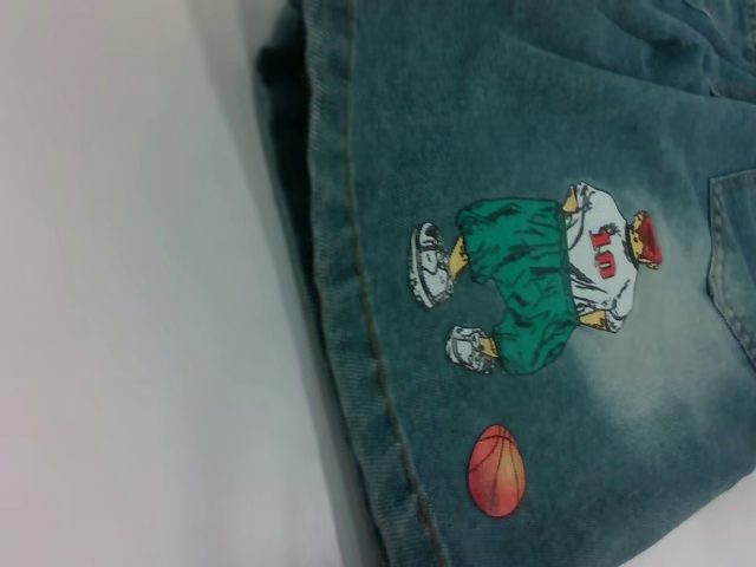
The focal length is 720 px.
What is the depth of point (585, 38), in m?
0.281
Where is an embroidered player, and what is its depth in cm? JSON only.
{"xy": [532, 285], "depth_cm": 24.6}
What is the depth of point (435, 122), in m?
0.220
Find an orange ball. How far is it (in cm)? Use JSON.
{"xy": [496, 471], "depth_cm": 21.6}
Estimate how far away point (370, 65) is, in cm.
20.3
